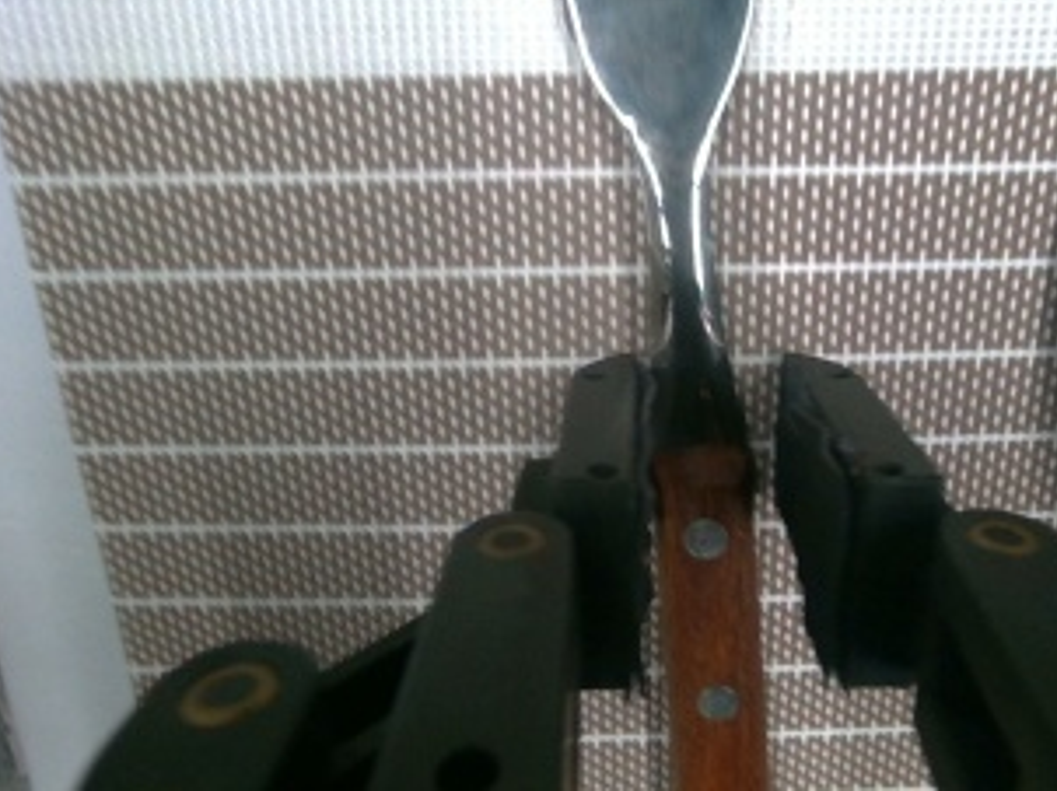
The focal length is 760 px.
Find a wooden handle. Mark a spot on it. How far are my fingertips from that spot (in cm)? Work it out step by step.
Where the fingertips would meet: pixel (702, 415), depth ~ 11.2 cm
Wooden handle: pixel (701, 474), depth ~ 8.8 cm
Forward = object depth - fingertip depth = 8.8 - 11.2 = -2.4 cm
Right of the fingertips ~ -0.2 cm
Down from the fingertips ~ 0.5 cm
Distance = sqrt(forward**2 + right**2 + down**2) = sqrt((-2.4)**2 + (-0.2)**2 + 0.5**2) = 2.5 cm
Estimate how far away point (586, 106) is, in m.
0.097
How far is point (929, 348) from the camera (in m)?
0.107
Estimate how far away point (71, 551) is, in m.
0.116
